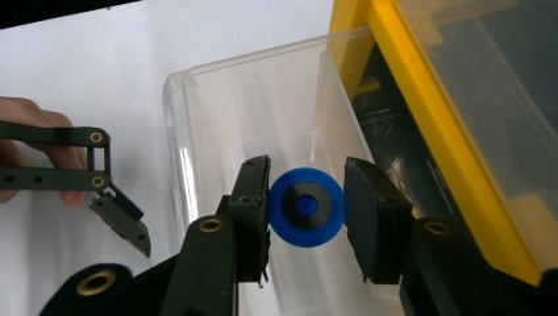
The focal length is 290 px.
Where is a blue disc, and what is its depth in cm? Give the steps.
Pixel: (307, 200)
Edges: (306, 167), (306, 246)
Size in the image = 246 - 167 = 79 px
True size ≈ 2.4 cm
Depth = focal length × true size / size in the image = 290 × 2.4 / 79 = 8.8 cm
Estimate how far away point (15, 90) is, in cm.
25.3
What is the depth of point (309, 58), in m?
0.149
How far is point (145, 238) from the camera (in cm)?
15.5
